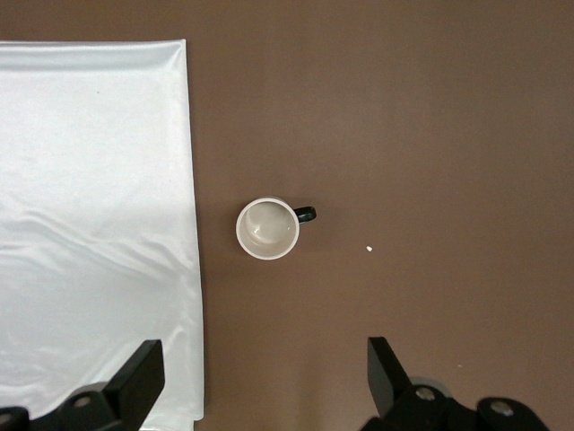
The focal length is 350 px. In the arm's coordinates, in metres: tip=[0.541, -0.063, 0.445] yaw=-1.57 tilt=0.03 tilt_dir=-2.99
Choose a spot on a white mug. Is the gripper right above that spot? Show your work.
White mug: pixel (267, 229)
Where the gripper would land: (279, 215)
Gap right in the image ~ -0.021 m
Gap up in the image ~ -0.023 m
Image right, in the arm's axes = (cos(yaw), sin(yaw)) = (cos(-1.57), sin(-1.57)) = (0.001, -1.000)
Image up, in the arm's axes = (-sin(yaw), cos(yaw)) = (1.000, 0.001)
Move = gap right * image right + gap up * image up = -0.021 * (0.001, -1.000) + (-0.023) * (1.000, 0.001) = (-0.023, 0.021) m
New position = tip + move = (0.541, -0.063) + (-0.023, 0.021) = (0.518, -0.042) m
Length of the move = sqrt((-0.023)**2 + 0.021**2) = 0.031 m
Lined up (within 0.02 m)? 0.031 >= 0.02, so no
